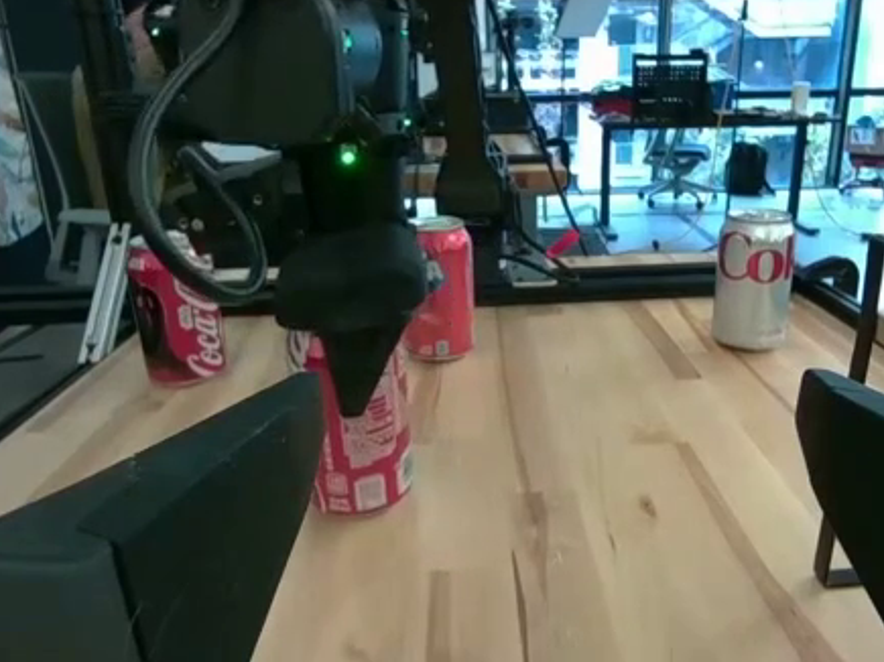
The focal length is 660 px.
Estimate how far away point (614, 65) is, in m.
4.248
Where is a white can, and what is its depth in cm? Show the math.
Location: (754, 246)
Endpoints: (748, 349), (760, 209)
Span in the image = √((760 - 748)² + (349 - 209)²) = 141 px
True span ≈ 13.1 cm
Depth = focal length · true span / span in the image = 660 · 13.1 / 141 = 61.3 cm
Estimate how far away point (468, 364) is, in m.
0.621
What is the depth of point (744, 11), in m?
4.230
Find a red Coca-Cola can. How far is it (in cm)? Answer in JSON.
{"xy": [177, 317], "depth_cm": 58.7}
